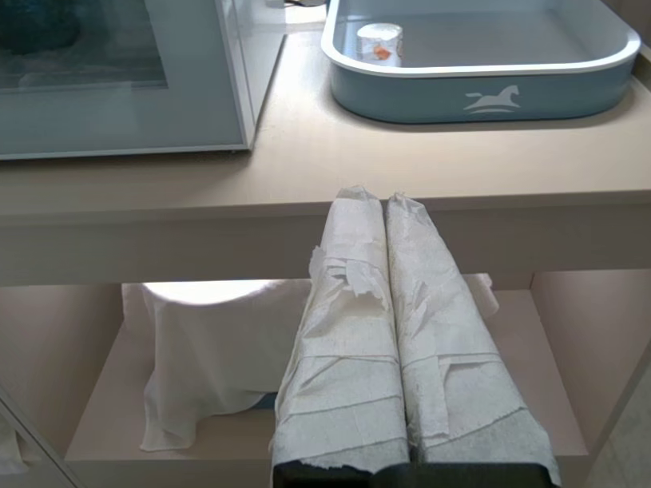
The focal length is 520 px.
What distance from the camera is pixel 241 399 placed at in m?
0.81

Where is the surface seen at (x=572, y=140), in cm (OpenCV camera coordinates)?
(24.1, -10.2, 50.6)

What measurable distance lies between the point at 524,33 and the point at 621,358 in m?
0.46

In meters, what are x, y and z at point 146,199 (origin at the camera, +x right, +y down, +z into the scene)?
(-0.163, -0.041, 0.478)

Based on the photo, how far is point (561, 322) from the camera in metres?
0.86

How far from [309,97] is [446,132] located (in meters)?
0.17

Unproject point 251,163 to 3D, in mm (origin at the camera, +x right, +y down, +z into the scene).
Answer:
(-73, -79, 512)

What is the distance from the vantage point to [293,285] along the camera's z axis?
2.366 feet

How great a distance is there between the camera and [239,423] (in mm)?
839

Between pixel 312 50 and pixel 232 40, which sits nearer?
pixel 232 40

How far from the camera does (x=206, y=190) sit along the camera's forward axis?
0.48 m

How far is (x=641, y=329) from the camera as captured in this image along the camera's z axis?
1.997ft

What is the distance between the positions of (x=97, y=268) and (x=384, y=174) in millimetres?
300

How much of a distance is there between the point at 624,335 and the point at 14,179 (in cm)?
71.8

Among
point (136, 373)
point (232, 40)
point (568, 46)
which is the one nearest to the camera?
point (232, 40)

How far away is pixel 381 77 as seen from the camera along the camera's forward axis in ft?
1.73

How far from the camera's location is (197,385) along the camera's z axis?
0.80 metres

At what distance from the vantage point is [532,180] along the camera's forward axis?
18.01 inches

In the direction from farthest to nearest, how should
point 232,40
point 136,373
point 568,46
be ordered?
point 136,373 > point 568,46 > point 232,40

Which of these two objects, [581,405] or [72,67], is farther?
[581,405]

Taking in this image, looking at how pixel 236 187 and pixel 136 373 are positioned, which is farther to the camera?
pixel 136 373

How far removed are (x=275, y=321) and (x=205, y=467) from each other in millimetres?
284

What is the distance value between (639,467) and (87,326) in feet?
3.88
